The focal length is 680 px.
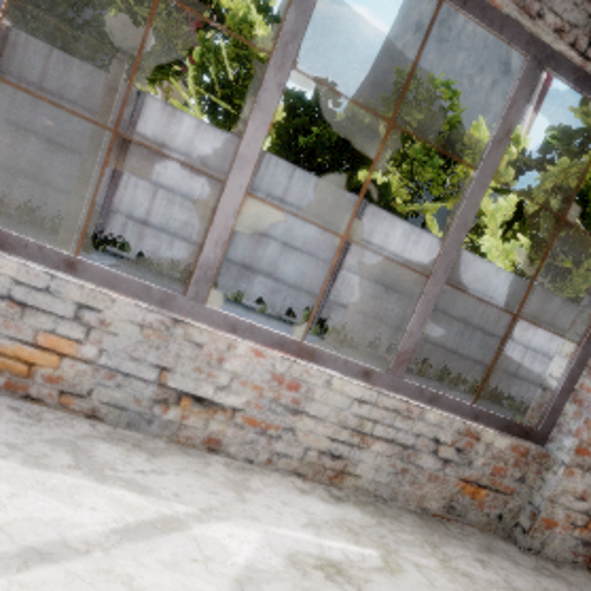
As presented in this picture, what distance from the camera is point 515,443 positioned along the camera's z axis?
440cm

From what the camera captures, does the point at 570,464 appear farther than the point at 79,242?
No

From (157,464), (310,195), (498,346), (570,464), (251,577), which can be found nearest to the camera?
(251,577)

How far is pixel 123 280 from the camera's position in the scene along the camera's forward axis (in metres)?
3.91

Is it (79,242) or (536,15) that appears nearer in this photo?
(536,15)

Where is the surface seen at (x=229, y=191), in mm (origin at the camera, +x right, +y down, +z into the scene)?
(-319, -513, 3920)

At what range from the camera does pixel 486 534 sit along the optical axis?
174 inches

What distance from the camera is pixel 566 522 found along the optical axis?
437 cm

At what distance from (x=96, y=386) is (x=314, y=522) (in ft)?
4.57

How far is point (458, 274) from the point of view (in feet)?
64.7

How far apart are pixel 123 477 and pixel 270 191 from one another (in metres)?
15.6

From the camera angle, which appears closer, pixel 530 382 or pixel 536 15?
pixel 536 15

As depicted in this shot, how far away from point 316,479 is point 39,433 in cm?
161

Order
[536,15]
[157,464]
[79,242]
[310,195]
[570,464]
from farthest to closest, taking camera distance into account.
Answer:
[310,195]
[79,242]
[570,464]
[536,15]
[157,464]

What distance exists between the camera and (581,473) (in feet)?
14.1

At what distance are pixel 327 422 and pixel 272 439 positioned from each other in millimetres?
350

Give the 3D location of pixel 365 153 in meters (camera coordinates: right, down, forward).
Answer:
(2.43, -4.38, 23.29)

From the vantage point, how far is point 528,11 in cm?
391

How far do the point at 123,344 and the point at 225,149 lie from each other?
15.0 meters

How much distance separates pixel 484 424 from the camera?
4.46 meters

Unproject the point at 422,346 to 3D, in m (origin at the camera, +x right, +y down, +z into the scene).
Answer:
(3.84, 1.56, 20.04)

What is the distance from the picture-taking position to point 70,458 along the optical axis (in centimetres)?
333

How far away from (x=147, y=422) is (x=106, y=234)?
1476 centimetres
